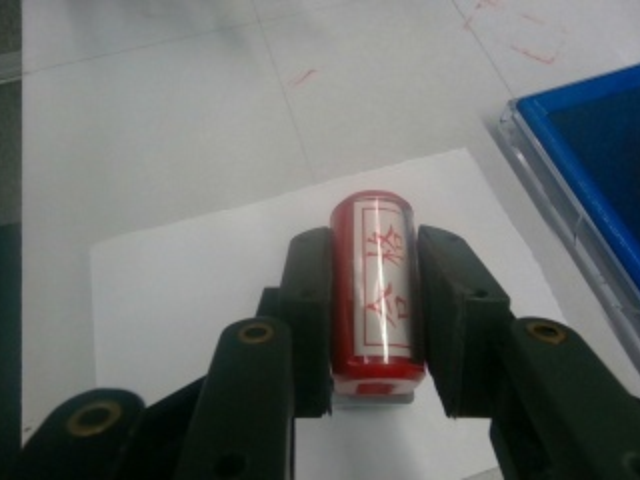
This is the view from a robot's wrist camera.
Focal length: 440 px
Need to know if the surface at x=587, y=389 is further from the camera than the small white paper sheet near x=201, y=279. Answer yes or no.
no
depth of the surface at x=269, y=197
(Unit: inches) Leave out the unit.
6.4
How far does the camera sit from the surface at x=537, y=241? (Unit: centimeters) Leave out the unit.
15.1
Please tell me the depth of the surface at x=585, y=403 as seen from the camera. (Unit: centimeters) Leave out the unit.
5.2
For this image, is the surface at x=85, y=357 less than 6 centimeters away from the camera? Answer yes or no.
no
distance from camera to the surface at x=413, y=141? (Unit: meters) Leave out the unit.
0.172
